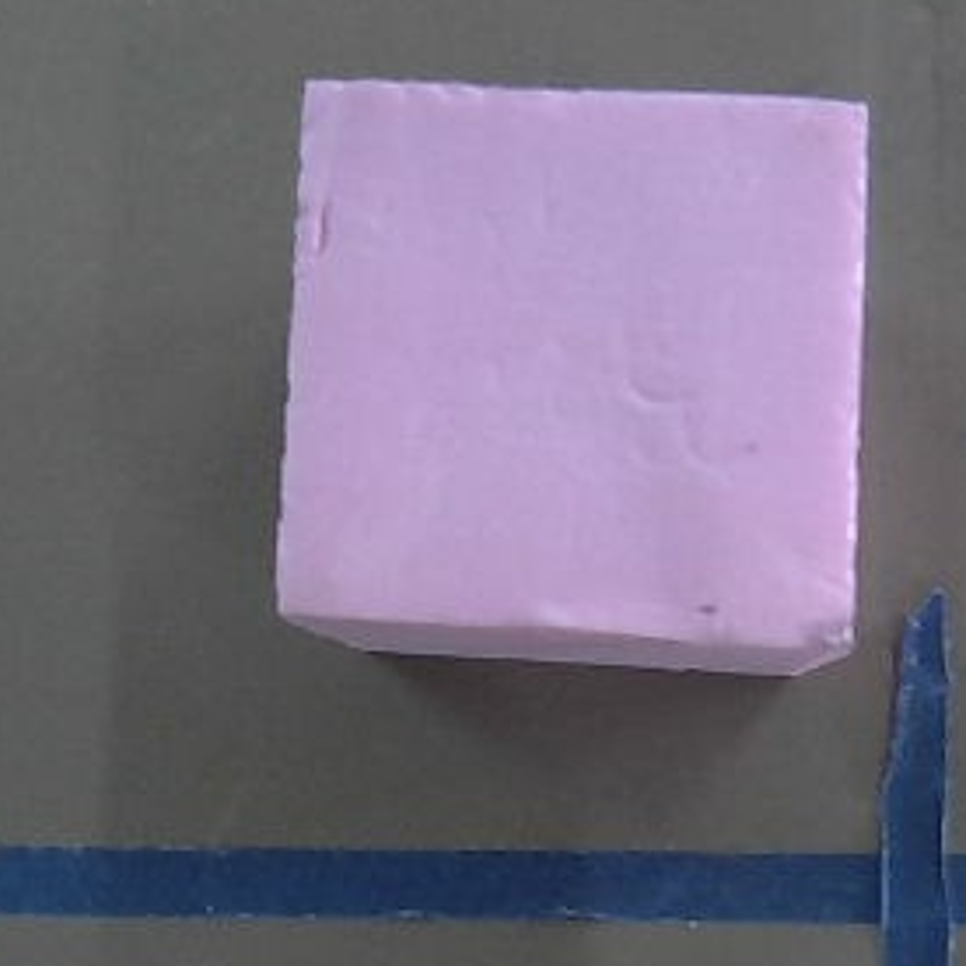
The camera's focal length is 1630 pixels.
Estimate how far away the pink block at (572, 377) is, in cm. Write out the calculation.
Real span: about 6.1 cm
Edges: (291, 367), (854, 388)
Apparent span = sqrt((854 - 291)^2 + (388 - 367)^2) = 563 px
Distance = focal length * real span / apparent span = 1630 * 6.1 / 563 = 17.7 cm
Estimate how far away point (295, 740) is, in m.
0.232
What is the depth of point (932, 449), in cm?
23.3
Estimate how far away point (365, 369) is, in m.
0.176
